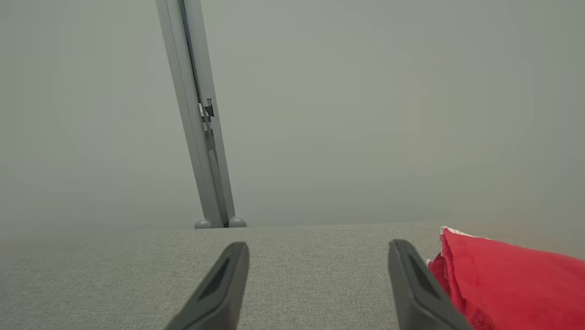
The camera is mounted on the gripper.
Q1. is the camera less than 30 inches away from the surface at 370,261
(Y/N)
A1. Y.

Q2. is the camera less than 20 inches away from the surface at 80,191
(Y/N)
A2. N.

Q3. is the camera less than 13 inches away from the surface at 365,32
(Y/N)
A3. N.

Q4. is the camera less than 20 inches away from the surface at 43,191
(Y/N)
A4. N.

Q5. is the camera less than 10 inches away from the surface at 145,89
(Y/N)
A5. N.

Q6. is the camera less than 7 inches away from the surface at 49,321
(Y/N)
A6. N.

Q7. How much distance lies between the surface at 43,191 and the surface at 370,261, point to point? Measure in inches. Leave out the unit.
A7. 30.9

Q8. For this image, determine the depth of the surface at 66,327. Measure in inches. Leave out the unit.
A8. 12.1

